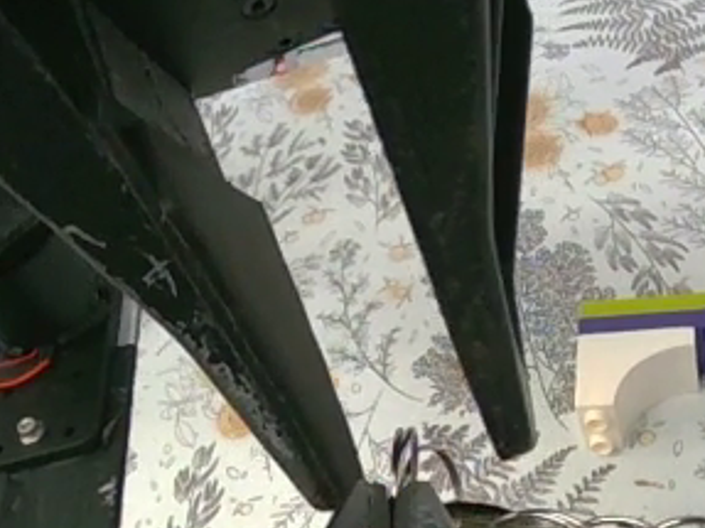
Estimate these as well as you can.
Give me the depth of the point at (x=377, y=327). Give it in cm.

The camera is 53.4 cm from the point at (x=377, y=327).

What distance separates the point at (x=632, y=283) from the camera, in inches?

It's roughly 19.8 in from the lens.

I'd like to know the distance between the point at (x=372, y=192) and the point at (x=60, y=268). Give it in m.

About 0.177 m, straight-line.

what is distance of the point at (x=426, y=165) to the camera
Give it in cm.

It's about 13.8 cm away.

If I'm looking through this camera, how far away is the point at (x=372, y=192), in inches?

I'd say 24.2 in.

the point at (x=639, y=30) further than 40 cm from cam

Yes

